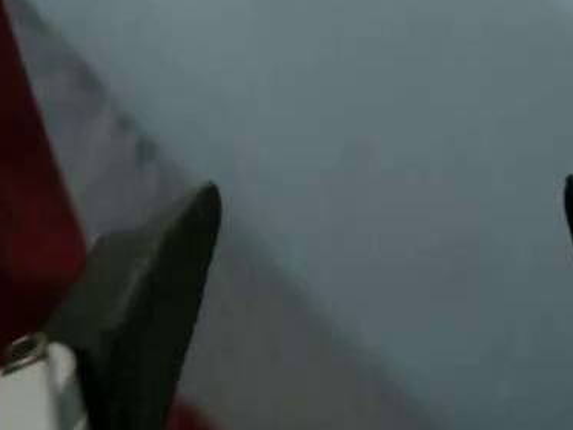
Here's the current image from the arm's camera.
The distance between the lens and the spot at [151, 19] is 28 inches.
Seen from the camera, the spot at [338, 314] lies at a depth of 22 inches.
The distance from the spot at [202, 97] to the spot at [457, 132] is 13 inches.
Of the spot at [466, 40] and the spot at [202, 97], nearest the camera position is the spot at [466, 40].
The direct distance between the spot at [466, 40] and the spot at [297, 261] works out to 10 inches.
